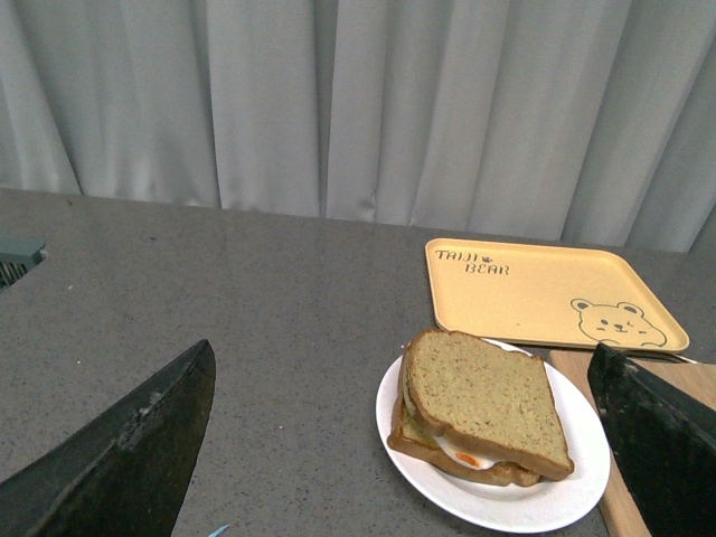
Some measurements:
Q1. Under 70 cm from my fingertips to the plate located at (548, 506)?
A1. yes

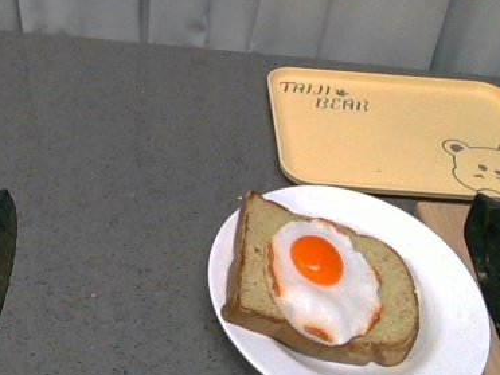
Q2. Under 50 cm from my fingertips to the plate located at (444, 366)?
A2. yes

